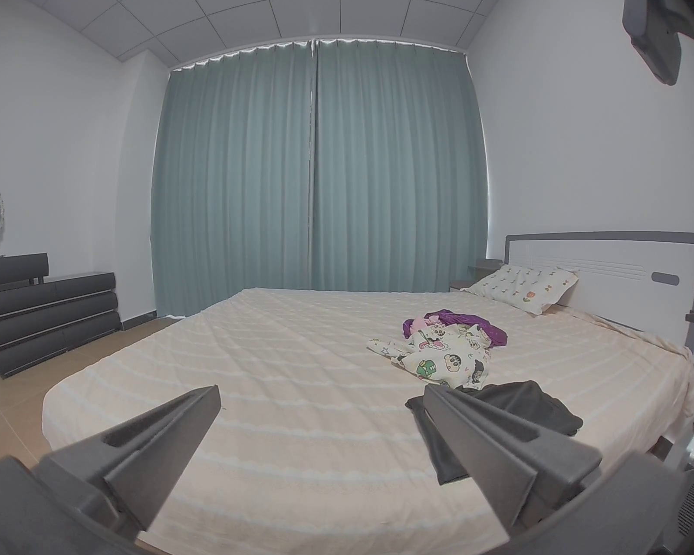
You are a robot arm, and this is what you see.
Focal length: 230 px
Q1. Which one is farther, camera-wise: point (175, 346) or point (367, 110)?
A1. Point (367, 110)

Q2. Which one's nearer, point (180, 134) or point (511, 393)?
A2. Point (511, 393)

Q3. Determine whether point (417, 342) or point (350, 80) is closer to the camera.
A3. Point (417, 342)

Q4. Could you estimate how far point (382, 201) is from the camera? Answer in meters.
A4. 1.86 m

